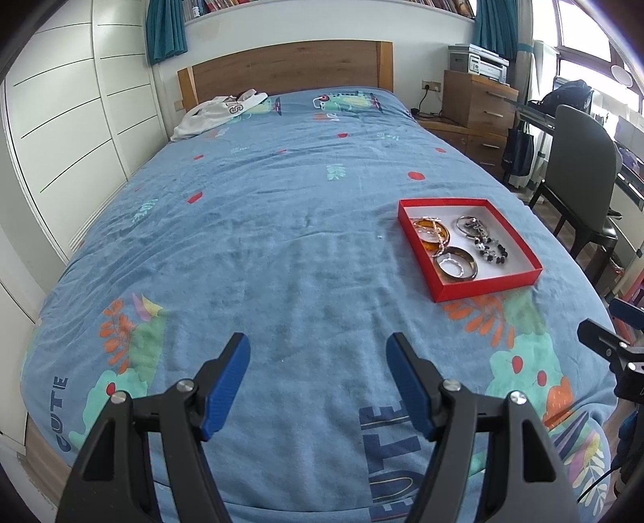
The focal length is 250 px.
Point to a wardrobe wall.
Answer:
(60, 121)

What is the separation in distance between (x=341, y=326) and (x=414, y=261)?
0.503 ft

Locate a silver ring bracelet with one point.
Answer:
[472,224]

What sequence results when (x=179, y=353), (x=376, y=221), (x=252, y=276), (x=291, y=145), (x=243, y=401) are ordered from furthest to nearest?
(x=291, y=145)
(x=376, y=221)
(x=252, y=276)
(x=179, y=353)
(x=243, y=401)

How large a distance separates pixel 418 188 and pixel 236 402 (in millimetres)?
528

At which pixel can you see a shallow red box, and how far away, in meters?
[483, 288], 0.284 meters

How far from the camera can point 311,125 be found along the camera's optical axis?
0.925 m

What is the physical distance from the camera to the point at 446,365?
242 millimetres

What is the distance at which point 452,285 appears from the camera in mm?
275

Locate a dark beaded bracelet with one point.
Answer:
[492,250]

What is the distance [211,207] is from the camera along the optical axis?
1.599ft

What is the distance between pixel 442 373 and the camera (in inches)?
9.30

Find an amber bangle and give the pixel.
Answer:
[430,235]

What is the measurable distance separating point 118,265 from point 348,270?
1.544ft

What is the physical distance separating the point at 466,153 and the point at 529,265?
1.607 m

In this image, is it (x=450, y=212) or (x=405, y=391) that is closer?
(x=405, y=391)

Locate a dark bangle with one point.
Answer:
[457, 264]

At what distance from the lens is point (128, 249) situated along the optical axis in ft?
1.404

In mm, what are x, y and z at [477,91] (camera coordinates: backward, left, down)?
(-1080, -1085, -1222)

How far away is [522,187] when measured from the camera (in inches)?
55.51

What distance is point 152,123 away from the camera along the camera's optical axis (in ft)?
4.397

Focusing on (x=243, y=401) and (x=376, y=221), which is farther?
(x=376, y=221)

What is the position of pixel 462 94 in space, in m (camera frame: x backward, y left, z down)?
(-1.205, -1.030, -1.260)
